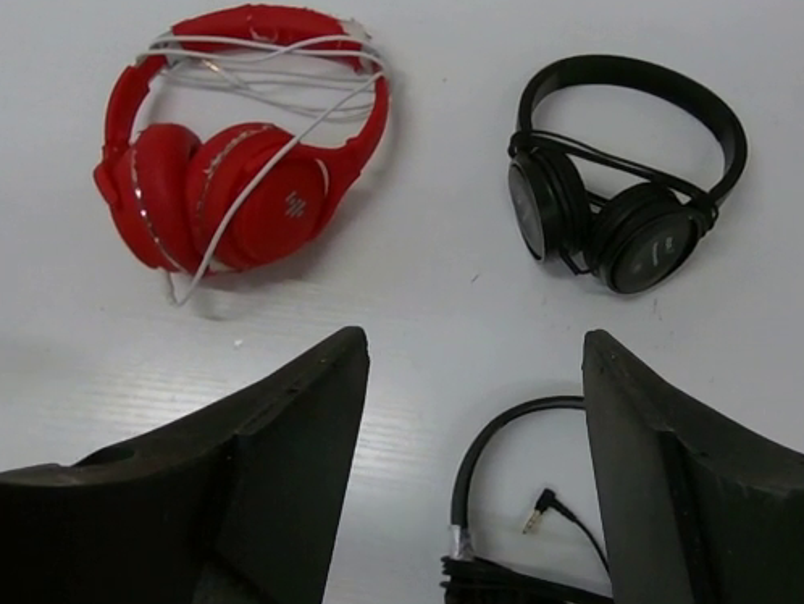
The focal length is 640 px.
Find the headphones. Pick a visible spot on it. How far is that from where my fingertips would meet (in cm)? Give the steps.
Where the fingertips would meet: pixel (471, 343), depth: about 14.9 cm
Headphones: pixel (641, 233), depth: about 35.6 cm
Ahead = object depth - fingertip depth = 35.6 - 14.9 = 20.7 cm
Right of the fingertips: about 8.7 cm
Down from the fingertips: about -3.5 cm
Distance = sqrt(ahead^2 + right^2 + down^2) = sqrt(20.7^2 + 8.7^2 + (-3.5)^2) = 22.7 cm
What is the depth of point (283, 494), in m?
0.09
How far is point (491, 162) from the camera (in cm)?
43.5
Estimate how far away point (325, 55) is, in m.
0.45
